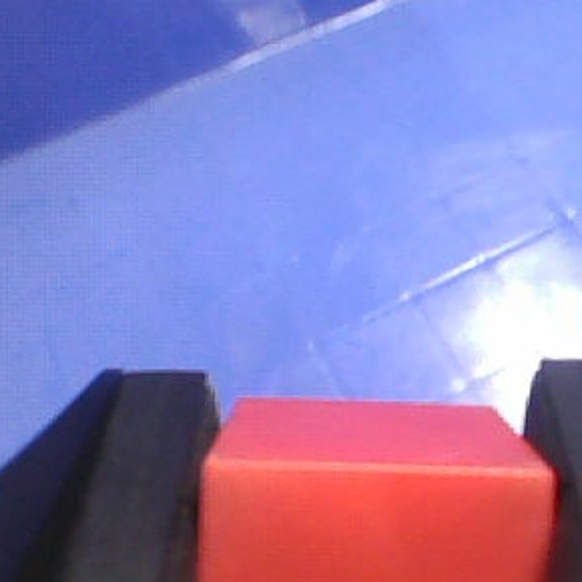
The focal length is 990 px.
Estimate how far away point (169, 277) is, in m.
0.33
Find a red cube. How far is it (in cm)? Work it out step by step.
Position in the image: (376, 534)
Endpoints: (199, 551), (546, 561)
Span in the image = √((546 - 199)² + (561 - 551)²) = 347 px
Physical span ≈ 3.3 cm
Distance = focal length × physical span / span in the image = 990 × 3.3 / 347 = 9.4 cm
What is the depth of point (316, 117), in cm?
36.7
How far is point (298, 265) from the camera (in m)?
0.33
